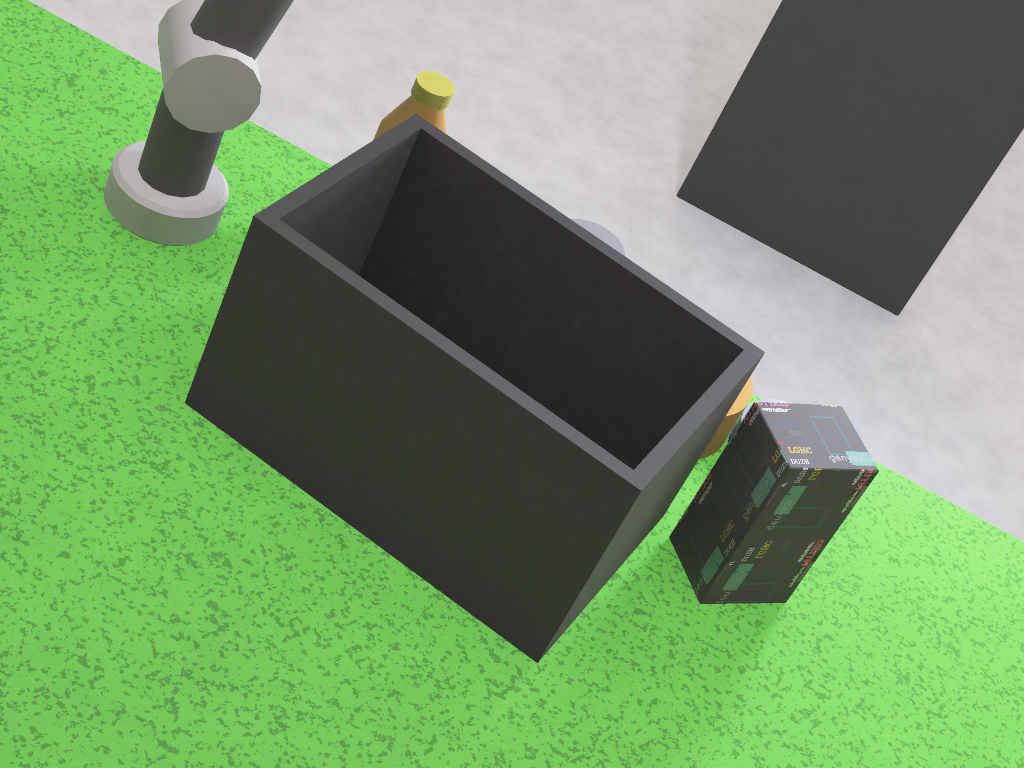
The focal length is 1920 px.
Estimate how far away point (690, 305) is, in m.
1.320
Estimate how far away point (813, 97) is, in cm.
335.0
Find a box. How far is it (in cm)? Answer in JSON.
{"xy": [772, 503], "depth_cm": 129.8}
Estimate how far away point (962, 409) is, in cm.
339.0
